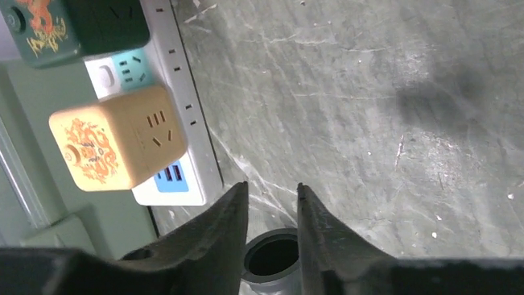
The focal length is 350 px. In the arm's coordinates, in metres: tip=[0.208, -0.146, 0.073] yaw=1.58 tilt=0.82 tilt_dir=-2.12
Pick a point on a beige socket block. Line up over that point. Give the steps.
Beige socket block: at (120, 140)
Where the gripper would land: (354, 140)
Offset right in the picture ≈ -0.114 m
Offset up in the picture ≈ -0.010 m
Picture right, in the arm's axes = (cos(yaw), sin(yaw)) = (cos(1.58), sin(1.58)) = (-0.009, 1.000)
Picture up, in the arm's axes = (-sin(yaw), cos(yaw)) = (-1.000, -0.009)
Move = offset right × picture right + offset up × picture up = -0.114 × (-0.009, 1.000) + (-0.010) × (-1.000, -0.009) = (0.011, -0.114) m
Target = tip + move = (0.208, -0.146) + (0.011, -0.114) = (0.219, -0.260) m
Distance to move = √(0.011² + (-0.114)²) = 0.115 m
Lined up before moving (within 0.02 m)? 0.115 ≥ 0.02, so no
